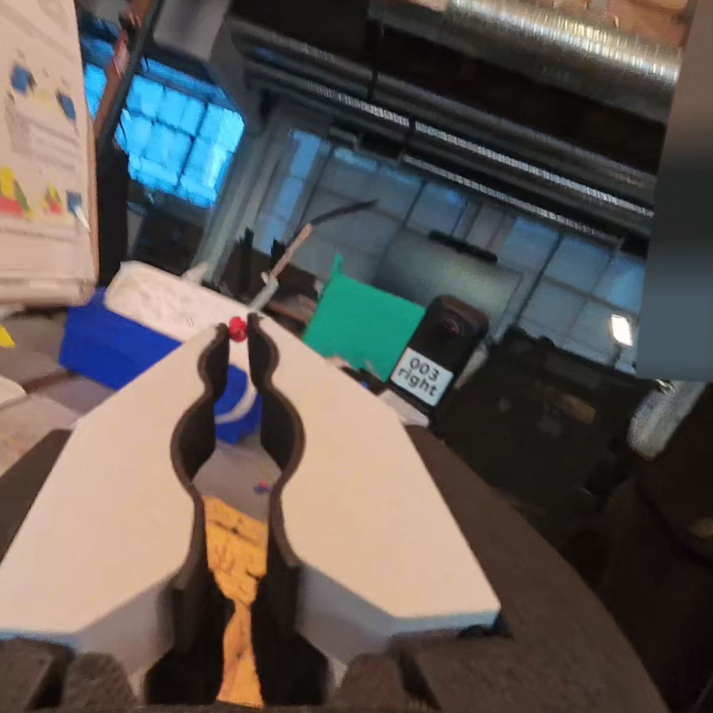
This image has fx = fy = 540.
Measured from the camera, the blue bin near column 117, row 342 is 0.655 m away.
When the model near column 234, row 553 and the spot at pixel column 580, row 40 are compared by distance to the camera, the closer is the model near column 234, row 553.
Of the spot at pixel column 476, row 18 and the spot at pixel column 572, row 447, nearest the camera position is the spot at pixel column 572, row 447.
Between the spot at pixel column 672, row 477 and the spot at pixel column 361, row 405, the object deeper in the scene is the spot at pixel column 672, row 477.
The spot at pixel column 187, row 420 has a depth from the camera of 0.093 m.
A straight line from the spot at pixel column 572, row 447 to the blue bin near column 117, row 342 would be 1.114 m long.
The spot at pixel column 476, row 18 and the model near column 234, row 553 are 3.907 m apart.
